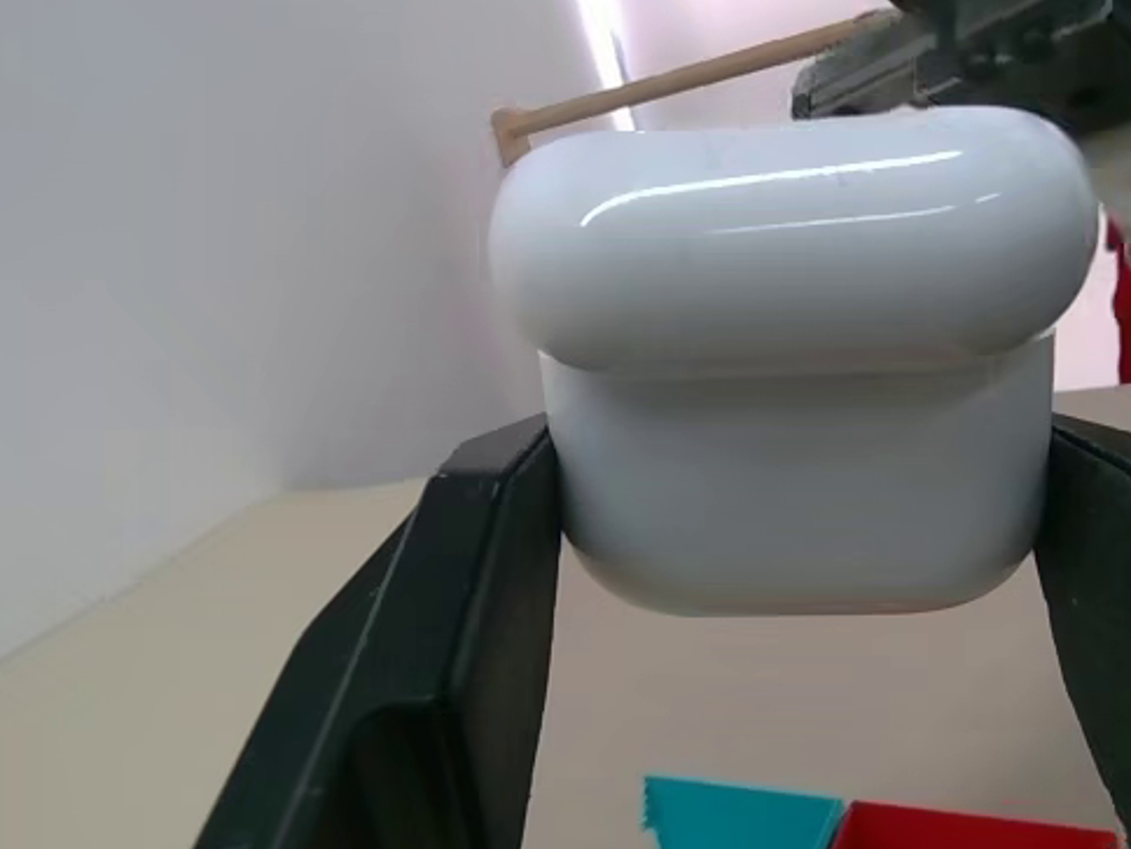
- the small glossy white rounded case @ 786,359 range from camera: 0.079 meters
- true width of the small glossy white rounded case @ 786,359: 0.048 meters
